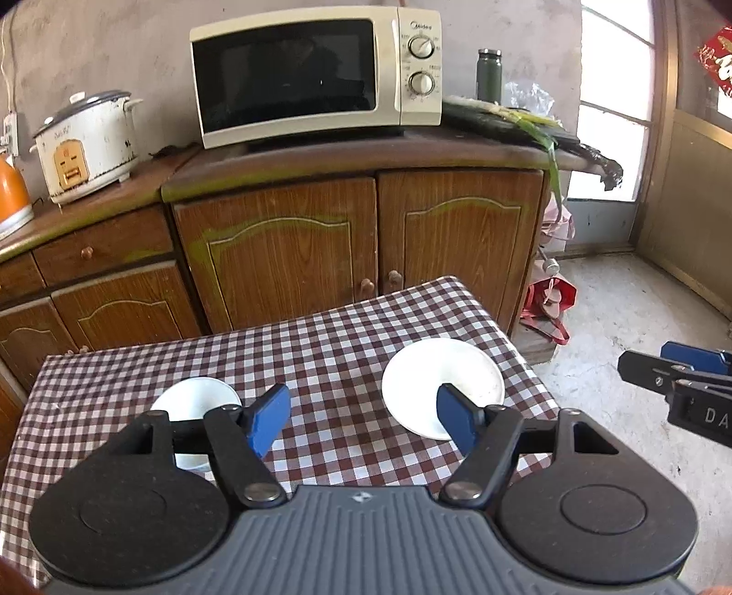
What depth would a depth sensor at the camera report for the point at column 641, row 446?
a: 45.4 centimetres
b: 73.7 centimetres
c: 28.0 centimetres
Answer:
b
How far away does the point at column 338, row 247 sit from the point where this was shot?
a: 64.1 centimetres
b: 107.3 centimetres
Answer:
a
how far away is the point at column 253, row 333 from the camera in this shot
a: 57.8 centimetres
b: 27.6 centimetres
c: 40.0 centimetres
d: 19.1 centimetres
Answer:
a
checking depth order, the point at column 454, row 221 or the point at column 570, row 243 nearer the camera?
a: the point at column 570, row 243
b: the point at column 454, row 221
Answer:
b
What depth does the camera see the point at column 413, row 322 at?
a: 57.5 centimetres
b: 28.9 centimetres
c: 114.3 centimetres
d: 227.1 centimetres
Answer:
a
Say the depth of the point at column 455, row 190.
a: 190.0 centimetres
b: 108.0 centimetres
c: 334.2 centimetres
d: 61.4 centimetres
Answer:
d
